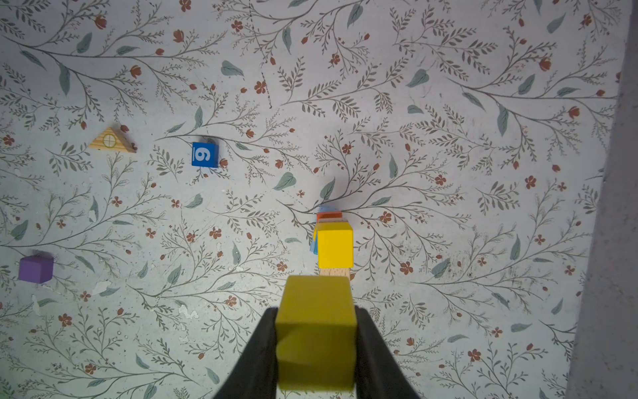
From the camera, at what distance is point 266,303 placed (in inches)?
12.84

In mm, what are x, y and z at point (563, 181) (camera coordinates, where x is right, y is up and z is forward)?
(351, 17, 315)

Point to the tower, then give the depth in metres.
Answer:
[335,247], 0.180 metres

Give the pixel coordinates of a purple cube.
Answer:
(36, 269)

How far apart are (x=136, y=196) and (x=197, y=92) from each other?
0.163m

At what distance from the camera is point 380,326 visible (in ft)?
1.078

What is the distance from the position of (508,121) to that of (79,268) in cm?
64.4

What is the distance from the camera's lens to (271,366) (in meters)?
0.076

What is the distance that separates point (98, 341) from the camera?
0.329 meters

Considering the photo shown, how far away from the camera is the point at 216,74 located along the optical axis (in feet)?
1.002

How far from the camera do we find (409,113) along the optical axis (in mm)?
309

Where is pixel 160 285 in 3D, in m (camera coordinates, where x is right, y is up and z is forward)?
(-0.228, -0.125, 0.324)

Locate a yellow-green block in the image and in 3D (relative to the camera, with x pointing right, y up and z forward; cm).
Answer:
[316, 332], at (0.0, -4.7, 8.1)

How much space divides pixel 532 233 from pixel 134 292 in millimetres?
583

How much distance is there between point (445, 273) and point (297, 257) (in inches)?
8.51

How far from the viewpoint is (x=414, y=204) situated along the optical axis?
31.7cm

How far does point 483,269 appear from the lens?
323mm
